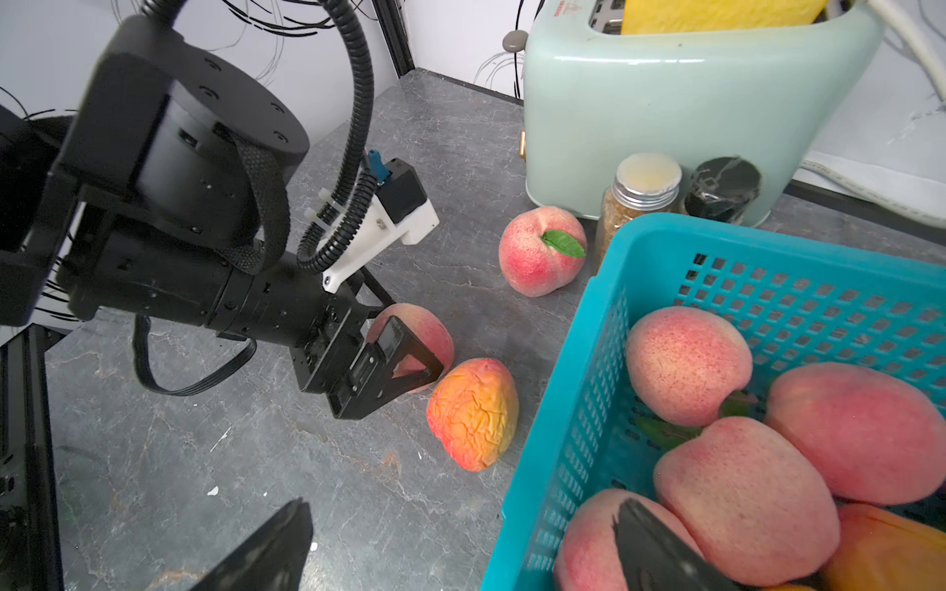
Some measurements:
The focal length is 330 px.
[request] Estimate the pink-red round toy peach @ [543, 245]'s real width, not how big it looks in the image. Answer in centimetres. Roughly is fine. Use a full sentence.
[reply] A grasp on the pink-red round toy peach @ [543, 245] requires a jaw opening of about 8 centimetres.
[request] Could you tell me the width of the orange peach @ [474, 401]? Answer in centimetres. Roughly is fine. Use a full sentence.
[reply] In reality, the orange peach @ [474, 401] is 7 centimetres wide.
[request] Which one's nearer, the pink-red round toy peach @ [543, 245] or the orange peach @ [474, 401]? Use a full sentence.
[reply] Of the pink-red round toy peach @ [543, 245] and the orange peach @ [474, 401], the shallower in depth is the orange peach.
